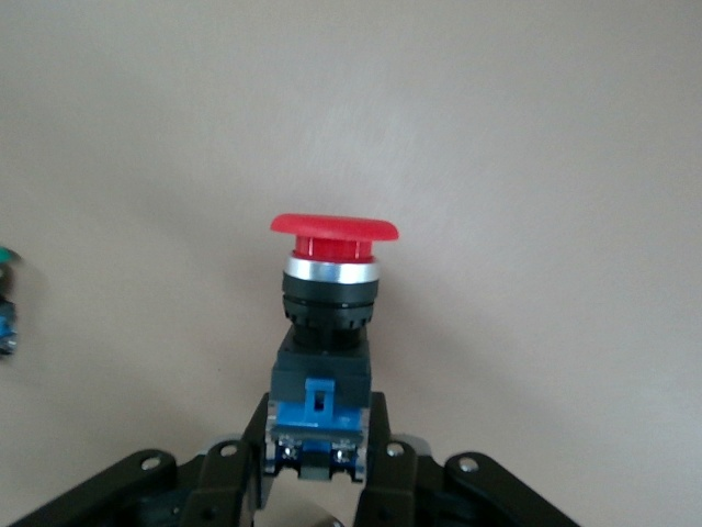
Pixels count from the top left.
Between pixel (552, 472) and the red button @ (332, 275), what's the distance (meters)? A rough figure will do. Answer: 0.27 m
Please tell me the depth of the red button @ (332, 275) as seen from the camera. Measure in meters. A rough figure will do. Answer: 0.12 m
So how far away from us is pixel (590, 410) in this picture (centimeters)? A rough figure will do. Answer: 29 cm
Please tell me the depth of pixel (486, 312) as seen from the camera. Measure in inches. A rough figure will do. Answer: 11 in
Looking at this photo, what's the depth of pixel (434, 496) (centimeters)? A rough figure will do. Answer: 11 cm
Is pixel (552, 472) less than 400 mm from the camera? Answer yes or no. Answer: Yes
